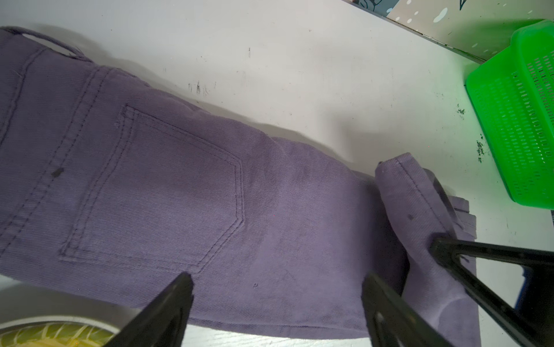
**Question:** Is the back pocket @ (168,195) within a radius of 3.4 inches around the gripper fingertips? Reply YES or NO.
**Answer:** NO

